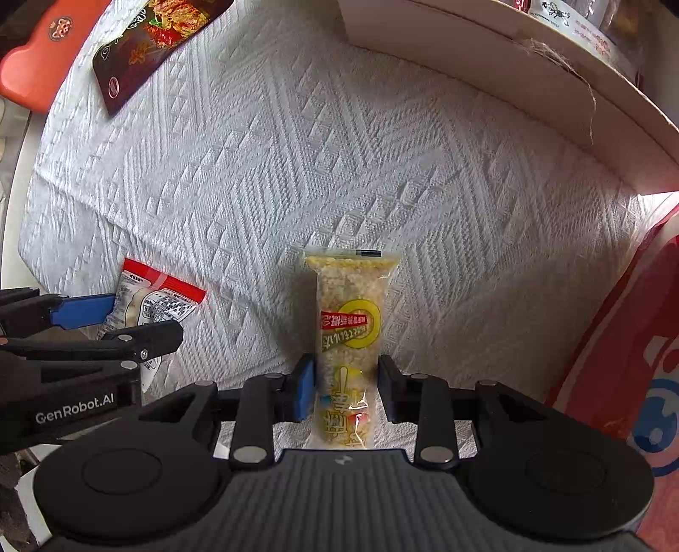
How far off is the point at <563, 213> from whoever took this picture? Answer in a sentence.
From where the picture was taken, the point at <563, 213> is about 5.5 inches away.
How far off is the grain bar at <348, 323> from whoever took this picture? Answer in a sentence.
From where the picture was taken, the grain bar at <348, 323> is about 5.0 inches away.
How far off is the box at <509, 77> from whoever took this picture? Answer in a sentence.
From where the picture was taken, the box at <509, 77> is about 4.3 inches away.
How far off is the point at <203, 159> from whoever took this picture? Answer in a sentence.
From where the picture was taken, the point at <203, 159> is about 6.5 inches away.
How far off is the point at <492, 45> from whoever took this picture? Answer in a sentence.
From where the picture was taken, the point at <492, 45> is about 3.7 inches away.
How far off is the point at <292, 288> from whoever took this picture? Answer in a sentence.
From where the picture was taken, the point at <292, 288> is about 6.6 inches away.
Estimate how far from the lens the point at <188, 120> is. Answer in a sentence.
The distance between the camera and the point at <188, 120> comes out to 6.5 inches.
